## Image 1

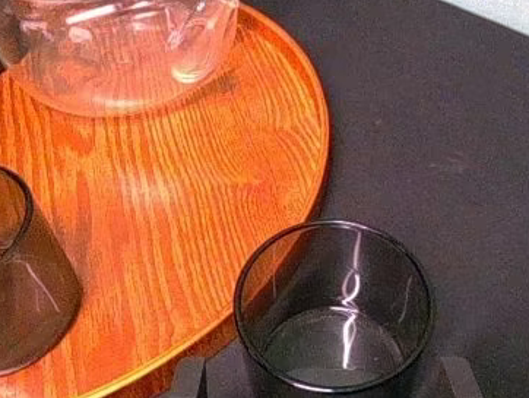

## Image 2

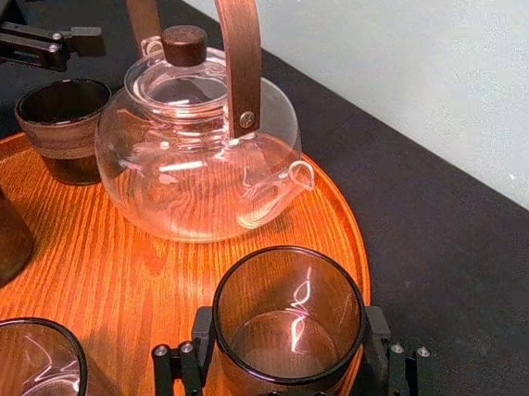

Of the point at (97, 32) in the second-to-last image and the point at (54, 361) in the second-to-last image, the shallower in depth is the point at (54, 361) in the second-to-last image.
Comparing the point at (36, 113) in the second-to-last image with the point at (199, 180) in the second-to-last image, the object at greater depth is the point at (36, 113) in the second-to-last image.
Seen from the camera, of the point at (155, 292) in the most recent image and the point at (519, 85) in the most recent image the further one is the point at (519, 85) in the most recent image.
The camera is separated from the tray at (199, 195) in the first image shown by 11.7 in.
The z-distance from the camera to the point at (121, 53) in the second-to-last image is 12.0 in.
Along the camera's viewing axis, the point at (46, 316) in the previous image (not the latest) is 9.2 in out.
